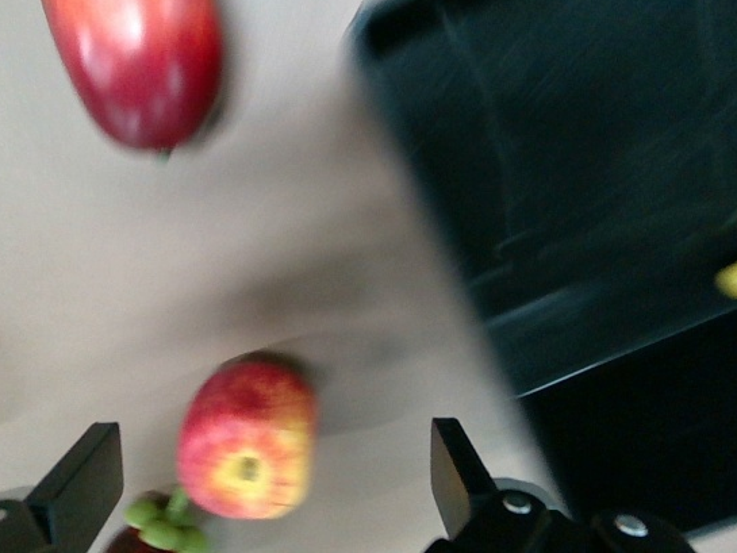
does the gripper's pointing line pass within 2 centimeters of the round red-yellow fruit seen at <246, 437>
Answer:
No
how much further does the gripper need to advance to be level with the round red-yellow fruit seen at <246, 437>
(Unit: cm) Roughly is fine. Answer in a sentence.
Answer:
Moving straight along its axis, the tool tip reaches the level of the round red-yellow fruit seen at <246, 437> after 8 centimeters.
